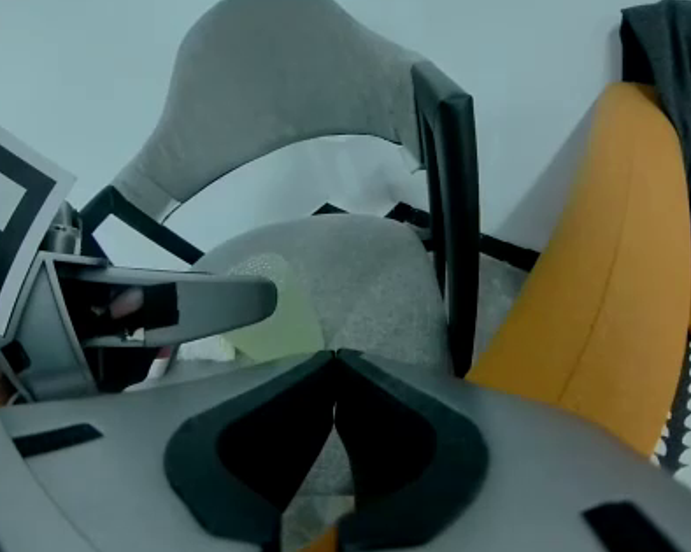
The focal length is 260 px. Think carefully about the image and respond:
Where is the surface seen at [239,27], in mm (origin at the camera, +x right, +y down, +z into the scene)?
(-164, -372, 275)

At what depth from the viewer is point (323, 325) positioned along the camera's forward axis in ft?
0.901

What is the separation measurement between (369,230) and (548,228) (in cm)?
47.3

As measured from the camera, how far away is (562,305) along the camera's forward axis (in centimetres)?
11.9

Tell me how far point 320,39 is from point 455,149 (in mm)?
300

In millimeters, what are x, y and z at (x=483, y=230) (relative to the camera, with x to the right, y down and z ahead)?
(382, -115, 683)

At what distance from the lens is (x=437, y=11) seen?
311 mm

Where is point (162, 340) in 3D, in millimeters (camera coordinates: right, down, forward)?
(-80, 32, 106)

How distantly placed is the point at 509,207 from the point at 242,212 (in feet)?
2.546

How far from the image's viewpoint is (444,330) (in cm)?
24.0

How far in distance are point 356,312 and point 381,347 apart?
0.047 meters

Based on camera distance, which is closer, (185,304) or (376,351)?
(185,304)

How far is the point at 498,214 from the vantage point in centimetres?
60.5

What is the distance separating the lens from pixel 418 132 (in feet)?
0.732

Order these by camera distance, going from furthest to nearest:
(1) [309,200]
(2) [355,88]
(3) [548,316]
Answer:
(1) [309,200] > (2) [355,88] > (3) [548,316]

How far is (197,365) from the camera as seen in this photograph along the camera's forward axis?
282 millimetres

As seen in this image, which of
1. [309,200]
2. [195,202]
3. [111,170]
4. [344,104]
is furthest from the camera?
[309,200]

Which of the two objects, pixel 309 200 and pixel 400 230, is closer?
pixel 400 230

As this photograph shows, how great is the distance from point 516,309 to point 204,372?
29.8 centimetres

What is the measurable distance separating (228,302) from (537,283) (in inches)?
6.81

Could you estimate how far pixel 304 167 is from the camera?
2.868 ft

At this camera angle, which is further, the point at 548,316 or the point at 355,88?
the point at 355,88

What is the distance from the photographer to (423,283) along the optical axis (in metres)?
0.275
